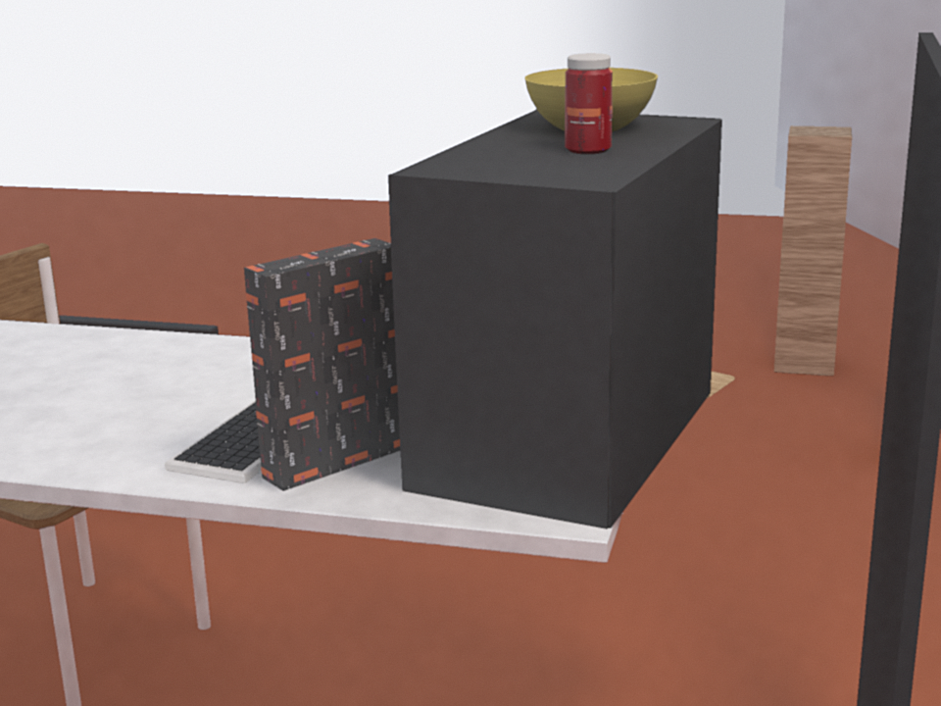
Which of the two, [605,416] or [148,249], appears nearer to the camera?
[605,416]

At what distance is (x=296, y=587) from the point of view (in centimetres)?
313.7

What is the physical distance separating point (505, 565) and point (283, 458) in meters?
1.55

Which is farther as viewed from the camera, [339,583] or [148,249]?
[148,249]

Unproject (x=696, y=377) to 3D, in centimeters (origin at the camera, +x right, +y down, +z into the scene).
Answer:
(33.8, 3.6, 195.5)

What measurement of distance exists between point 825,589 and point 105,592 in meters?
1.71

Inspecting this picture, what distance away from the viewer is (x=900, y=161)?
18.612 ft

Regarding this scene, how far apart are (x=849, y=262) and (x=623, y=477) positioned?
419.6 cm

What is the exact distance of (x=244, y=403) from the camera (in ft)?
6.76

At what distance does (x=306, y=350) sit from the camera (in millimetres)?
1727

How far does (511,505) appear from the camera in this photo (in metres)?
1.69

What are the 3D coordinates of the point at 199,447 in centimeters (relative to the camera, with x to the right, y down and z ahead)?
(-38.7, 13.5, 186.5)

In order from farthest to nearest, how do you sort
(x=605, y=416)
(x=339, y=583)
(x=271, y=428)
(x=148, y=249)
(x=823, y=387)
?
(x=148, y=249) > (x=823, y=387) > (x=339, y=583) > (x=271, y=428) > (x=605, y=416)

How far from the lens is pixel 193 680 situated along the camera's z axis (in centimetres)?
278.6

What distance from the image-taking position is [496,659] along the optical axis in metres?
2.83

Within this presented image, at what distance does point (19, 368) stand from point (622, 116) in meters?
1.13

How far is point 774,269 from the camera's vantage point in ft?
18.07
